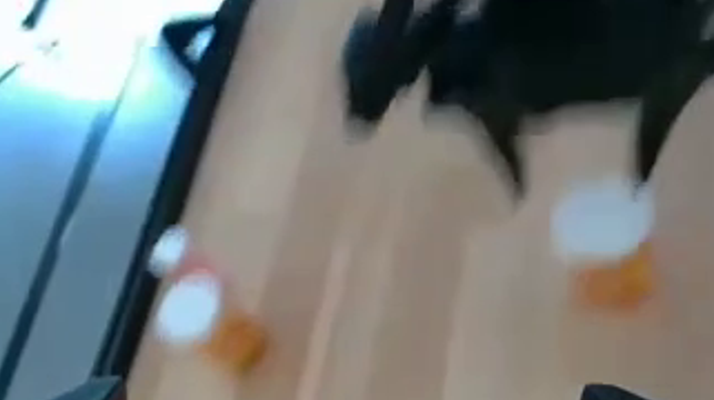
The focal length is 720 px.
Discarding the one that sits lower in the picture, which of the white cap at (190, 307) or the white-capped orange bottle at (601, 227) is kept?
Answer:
The white-capped orange bottle.
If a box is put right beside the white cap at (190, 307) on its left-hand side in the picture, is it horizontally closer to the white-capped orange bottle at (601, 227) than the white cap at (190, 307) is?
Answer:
No.
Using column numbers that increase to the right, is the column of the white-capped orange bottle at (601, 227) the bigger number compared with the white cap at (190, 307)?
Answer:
Yes.
